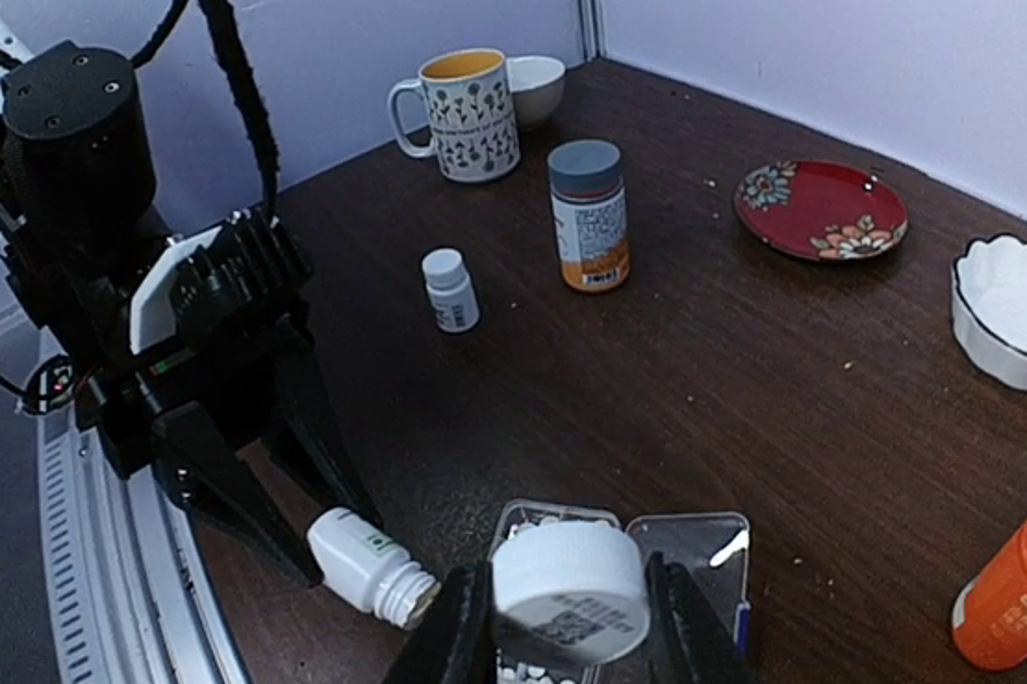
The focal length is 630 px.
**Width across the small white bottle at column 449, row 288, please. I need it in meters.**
About 0.034 m

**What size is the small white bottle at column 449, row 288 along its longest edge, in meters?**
About 0.065 m

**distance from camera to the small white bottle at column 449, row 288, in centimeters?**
About 44.4 cm

